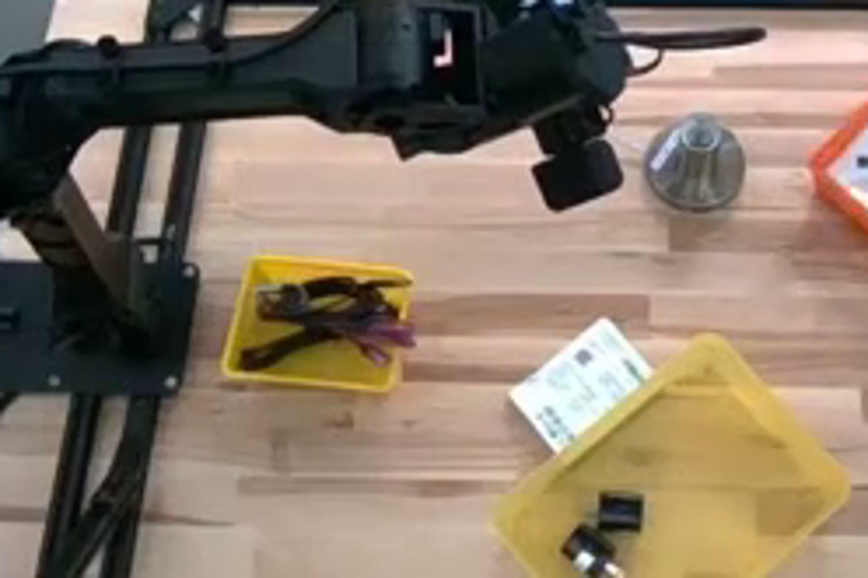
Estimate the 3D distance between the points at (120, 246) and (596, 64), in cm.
47.5
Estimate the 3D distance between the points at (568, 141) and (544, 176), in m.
0.03
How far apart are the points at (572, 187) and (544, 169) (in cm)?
2.5
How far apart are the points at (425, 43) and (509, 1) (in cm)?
14.3
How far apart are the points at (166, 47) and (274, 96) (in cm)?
6.9
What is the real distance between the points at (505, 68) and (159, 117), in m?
0.20
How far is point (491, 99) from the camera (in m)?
0.66
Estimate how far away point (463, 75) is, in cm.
66.4
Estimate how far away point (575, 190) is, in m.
0.80
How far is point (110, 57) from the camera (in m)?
0.64
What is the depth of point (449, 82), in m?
0.69
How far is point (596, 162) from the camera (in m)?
0.79
